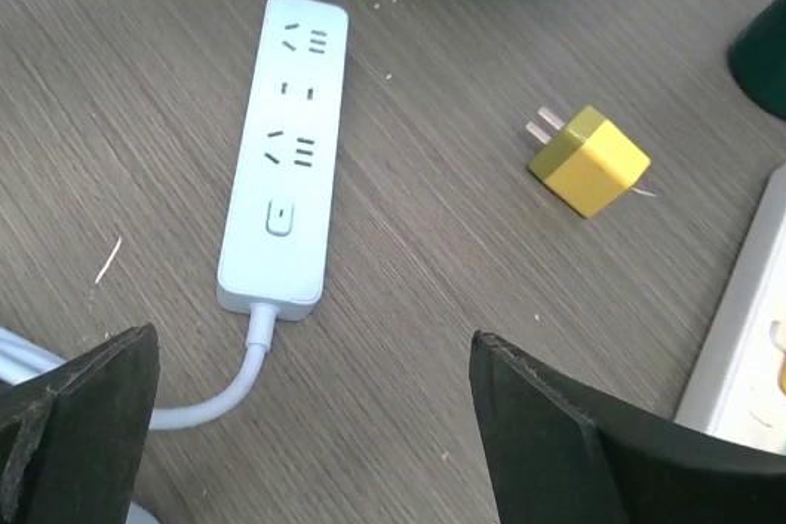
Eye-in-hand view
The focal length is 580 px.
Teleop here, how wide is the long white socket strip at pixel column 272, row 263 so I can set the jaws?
4.3 centimeters
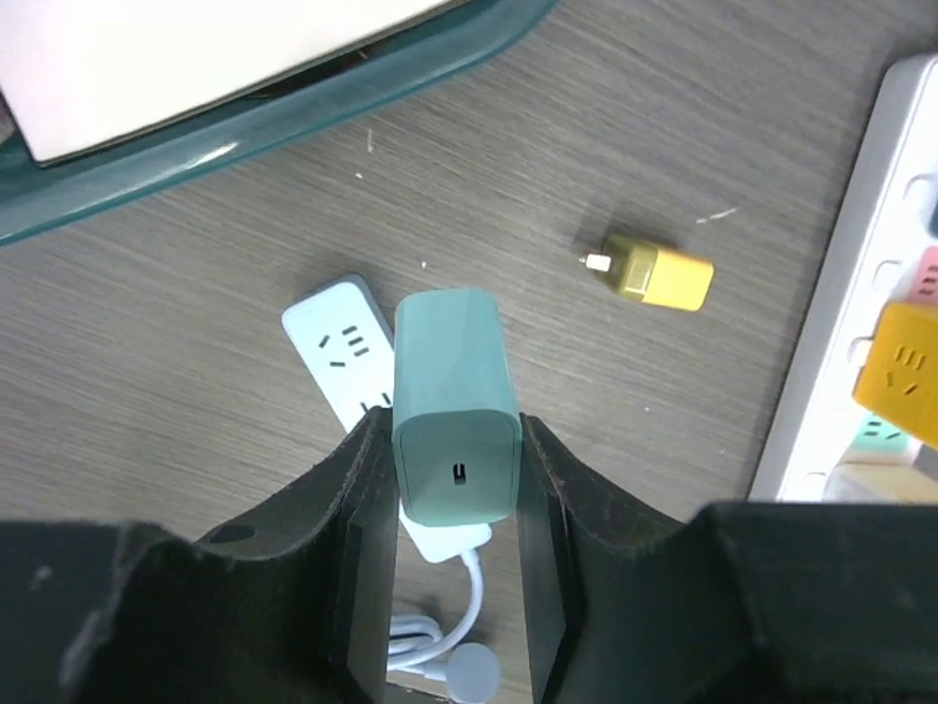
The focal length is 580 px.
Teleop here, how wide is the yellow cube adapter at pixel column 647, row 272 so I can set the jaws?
2.7 centimeters
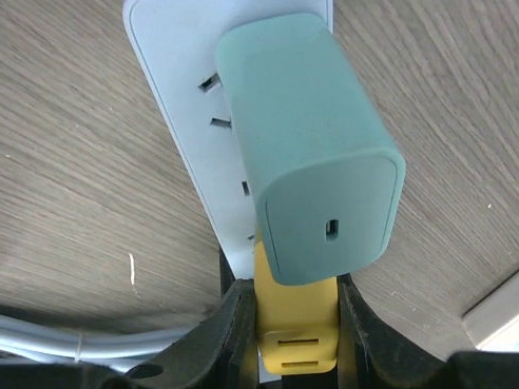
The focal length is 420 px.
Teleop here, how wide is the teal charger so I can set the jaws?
2.9 centimeters
